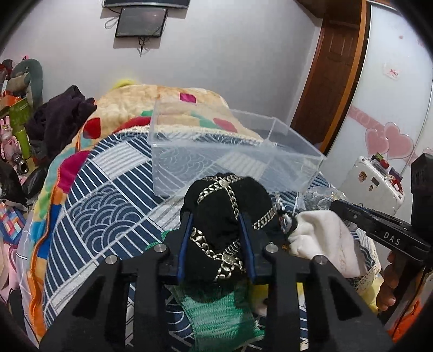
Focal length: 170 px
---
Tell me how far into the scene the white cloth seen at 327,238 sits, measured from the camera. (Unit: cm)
12.0 cm
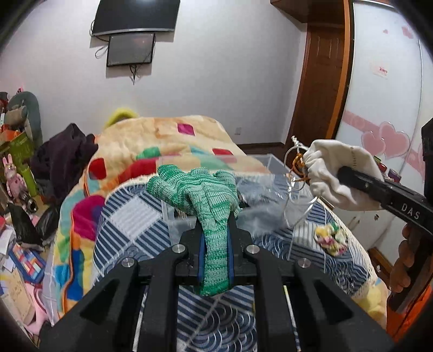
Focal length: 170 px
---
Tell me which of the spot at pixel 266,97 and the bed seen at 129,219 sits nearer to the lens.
The bed seen at 129,219
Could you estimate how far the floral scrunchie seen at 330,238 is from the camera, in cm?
23.8 cm
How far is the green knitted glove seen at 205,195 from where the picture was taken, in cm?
10.8 cm
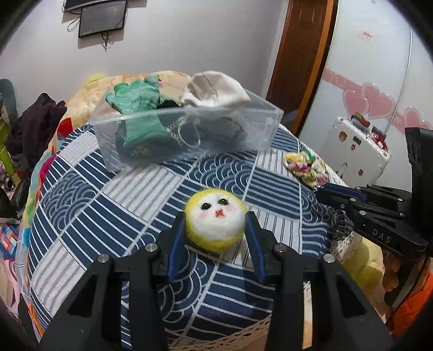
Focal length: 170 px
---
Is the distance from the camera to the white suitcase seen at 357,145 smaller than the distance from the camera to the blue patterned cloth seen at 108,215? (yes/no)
No
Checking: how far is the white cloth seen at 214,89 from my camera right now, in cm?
19.9 cm
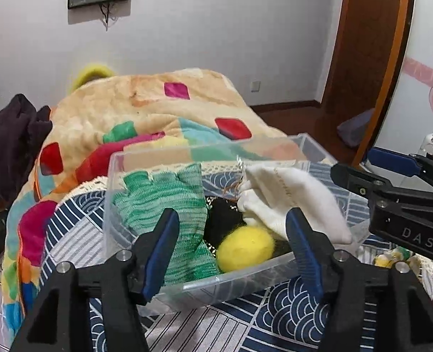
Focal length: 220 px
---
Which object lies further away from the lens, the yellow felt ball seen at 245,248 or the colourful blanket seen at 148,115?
The colourful blanket
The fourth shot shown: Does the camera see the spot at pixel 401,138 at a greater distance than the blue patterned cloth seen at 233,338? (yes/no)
Yes
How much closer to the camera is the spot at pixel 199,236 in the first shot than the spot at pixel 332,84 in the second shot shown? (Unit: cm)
128.2 cm
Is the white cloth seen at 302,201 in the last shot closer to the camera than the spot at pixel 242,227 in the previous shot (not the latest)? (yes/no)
No
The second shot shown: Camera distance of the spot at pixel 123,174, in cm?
45.3 cm
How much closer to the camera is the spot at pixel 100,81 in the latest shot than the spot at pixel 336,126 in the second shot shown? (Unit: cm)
38.1 cm
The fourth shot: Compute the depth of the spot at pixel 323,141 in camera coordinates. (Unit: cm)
162.9 cm
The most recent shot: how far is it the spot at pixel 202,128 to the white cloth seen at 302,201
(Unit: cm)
36.9 cm
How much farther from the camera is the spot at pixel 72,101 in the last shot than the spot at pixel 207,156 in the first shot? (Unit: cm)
42.4 cm
